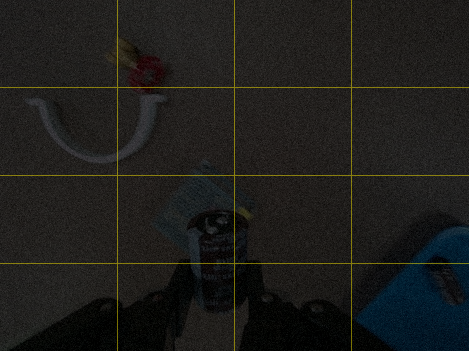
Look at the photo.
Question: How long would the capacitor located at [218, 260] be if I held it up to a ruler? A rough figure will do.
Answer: 5 cm

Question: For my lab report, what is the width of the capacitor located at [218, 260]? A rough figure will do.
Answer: 3 cm

